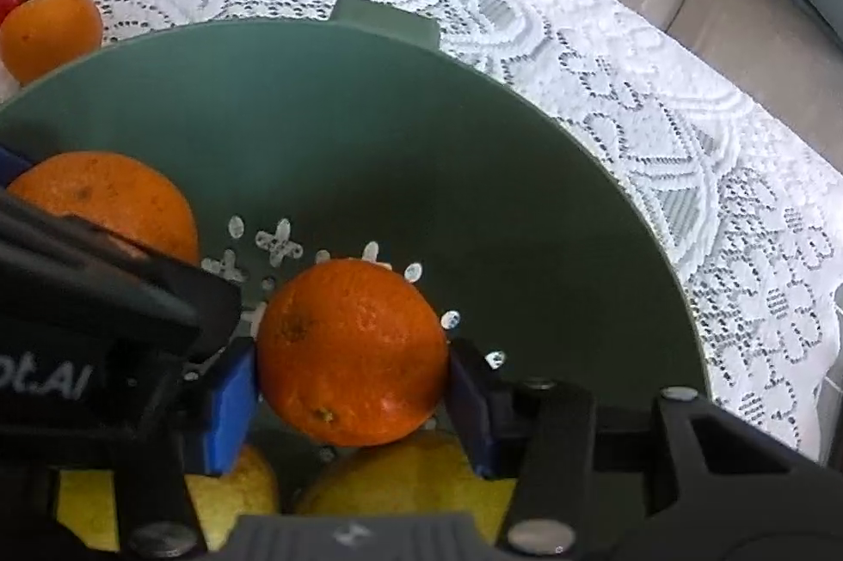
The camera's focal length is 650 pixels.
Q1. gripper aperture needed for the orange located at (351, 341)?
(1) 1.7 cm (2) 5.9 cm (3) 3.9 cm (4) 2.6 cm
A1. (3)

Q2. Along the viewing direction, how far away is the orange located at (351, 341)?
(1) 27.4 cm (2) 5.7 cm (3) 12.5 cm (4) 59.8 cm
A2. (3)

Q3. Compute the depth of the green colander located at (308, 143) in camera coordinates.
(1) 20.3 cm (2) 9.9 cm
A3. (1)

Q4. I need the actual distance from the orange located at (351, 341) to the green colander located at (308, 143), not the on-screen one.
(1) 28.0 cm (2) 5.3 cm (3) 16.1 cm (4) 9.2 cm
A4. (4)

